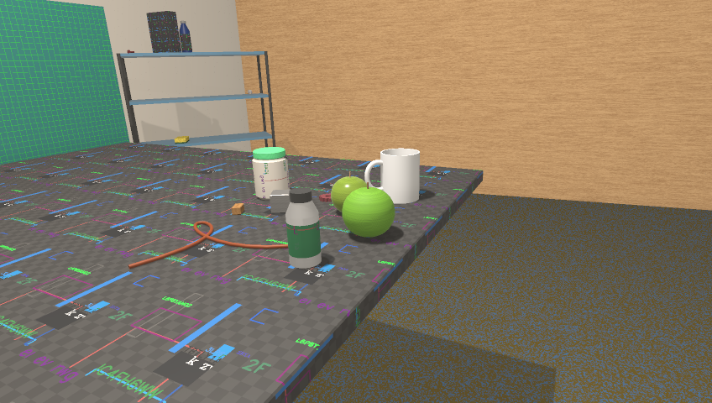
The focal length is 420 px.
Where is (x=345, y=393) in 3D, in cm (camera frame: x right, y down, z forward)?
(-3.9, 71.0, 154.9)

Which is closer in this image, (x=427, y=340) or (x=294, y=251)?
(x=294, y=251)

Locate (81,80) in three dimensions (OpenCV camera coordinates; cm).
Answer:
(-99.6, -43.9, 151.7)

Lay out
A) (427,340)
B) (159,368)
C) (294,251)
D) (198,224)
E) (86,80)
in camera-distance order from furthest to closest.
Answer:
(427,340), (86,80), (198,224), (294,251), (159,368)

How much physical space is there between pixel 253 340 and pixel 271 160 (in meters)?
0.487

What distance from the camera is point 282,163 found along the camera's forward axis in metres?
0.861

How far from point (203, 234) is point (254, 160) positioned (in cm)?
22.5

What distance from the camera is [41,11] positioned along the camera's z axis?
4.540 feet

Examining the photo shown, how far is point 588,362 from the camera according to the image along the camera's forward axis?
166.9cm

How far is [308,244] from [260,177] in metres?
0.341

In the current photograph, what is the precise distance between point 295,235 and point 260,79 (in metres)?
2.364

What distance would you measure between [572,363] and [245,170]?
1.468 metres

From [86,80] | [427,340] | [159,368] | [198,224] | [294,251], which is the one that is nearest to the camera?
[159,368]

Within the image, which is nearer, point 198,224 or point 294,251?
point 294,251

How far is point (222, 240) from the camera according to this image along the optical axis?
2.159ft

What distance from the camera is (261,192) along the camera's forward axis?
869 millimetres

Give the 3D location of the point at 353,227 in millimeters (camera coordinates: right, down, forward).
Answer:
(-3, 39, 641)

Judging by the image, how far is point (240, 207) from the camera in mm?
789

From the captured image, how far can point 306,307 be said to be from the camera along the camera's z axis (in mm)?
476

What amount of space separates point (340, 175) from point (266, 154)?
0.868 ft

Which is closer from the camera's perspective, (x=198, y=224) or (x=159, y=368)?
(x=159, y=368)

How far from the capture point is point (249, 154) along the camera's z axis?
4.462 ft

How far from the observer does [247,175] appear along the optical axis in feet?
3.595
